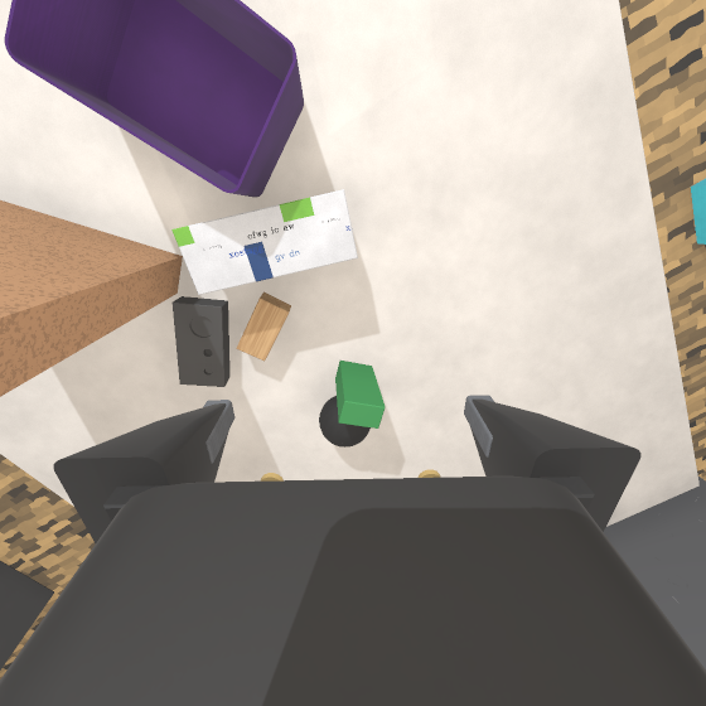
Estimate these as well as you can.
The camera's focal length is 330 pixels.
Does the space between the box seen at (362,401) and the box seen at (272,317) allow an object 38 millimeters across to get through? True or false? true
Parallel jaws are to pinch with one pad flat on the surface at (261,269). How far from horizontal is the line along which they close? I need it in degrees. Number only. 90
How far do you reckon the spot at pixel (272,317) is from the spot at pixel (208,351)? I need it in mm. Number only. 76
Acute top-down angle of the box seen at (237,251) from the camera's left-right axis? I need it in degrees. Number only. 12
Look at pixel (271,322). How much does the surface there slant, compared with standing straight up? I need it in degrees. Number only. 90
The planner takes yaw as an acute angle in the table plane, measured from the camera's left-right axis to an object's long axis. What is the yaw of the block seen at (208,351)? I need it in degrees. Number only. 83
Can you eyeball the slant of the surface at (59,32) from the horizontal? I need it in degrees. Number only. 90
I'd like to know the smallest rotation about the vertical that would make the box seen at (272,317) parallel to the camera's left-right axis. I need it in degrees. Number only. 61
